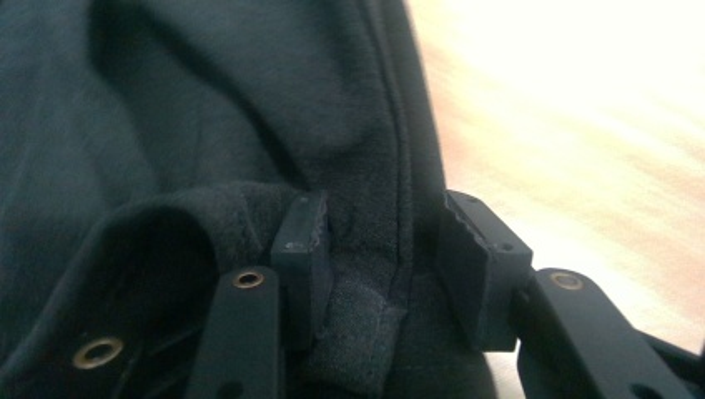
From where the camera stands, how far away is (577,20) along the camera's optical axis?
0.528ft

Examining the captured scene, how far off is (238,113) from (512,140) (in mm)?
104

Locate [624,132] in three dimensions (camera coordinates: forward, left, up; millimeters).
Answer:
(144, -109, 27)

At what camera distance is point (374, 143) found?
0.344 ft

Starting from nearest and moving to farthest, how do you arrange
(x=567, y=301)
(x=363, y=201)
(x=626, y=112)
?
1. (x=567, y=301)
2. (x=363, y=201)
3. (x=626, y=112)

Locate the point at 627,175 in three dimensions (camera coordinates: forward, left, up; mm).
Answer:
(138, -106, 9)

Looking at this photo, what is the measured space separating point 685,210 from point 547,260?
6.4 cm

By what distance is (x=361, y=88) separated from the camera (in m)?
0.11

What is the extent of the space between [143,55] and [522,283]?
0.15 metres

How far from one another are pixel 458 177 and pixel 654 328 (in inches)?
3.28

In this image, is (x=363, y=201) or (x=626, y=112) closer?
(x=363, y=201)

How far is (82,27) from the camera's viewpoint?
0.14 metres

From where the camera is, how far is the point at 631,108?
14.7cm

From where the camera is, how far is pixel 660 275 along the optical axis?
12.7 cm

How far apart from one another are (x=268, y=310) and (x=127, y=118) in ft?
0.32

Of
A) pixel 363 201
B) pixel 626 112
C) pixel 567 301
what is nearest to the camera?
pixel 567 301

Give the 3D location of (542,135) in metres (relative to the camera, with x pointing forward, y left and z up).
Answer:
(0.143, -0.076, 0.025)

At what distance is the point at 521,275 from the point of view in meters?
0.07

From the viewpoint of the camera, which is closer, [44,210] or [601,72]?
[44,210]

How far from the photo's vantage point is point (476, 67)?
153 millimetres

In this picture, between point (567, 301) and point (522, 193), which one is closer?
point (567, 301)

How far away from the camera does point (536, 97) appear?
0.487ft

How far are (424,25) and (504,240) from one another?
0.12 meters
